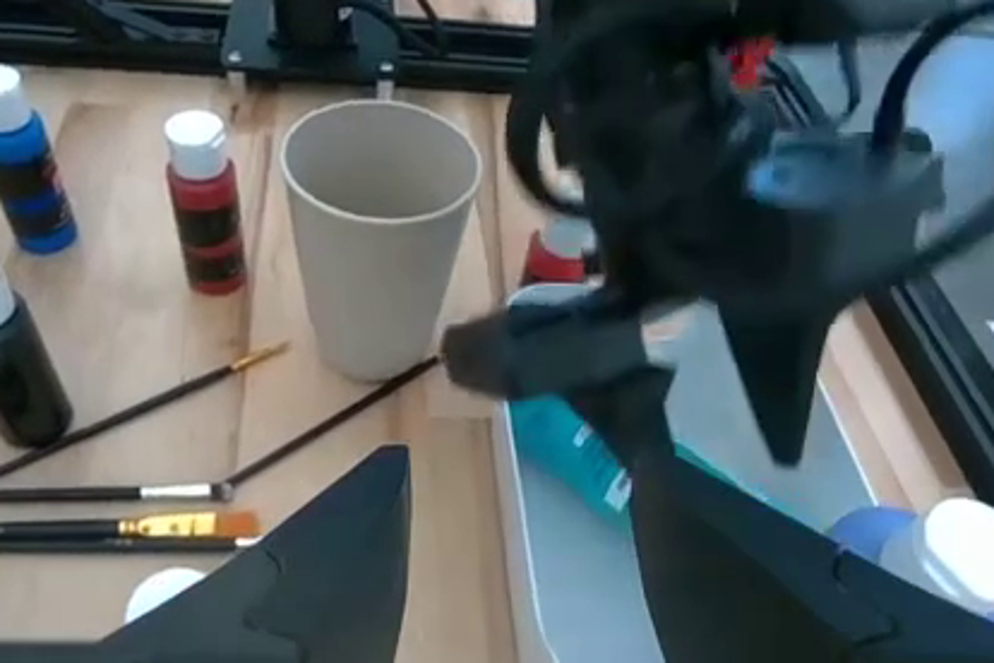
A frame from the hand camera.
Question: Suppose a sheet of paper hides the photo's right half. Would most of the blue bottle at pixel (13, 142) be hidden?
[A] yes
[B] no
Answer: B

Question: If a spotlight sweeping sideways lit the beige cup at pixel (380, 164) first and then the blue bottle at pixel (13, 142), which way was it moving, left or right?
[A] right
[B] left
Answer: B

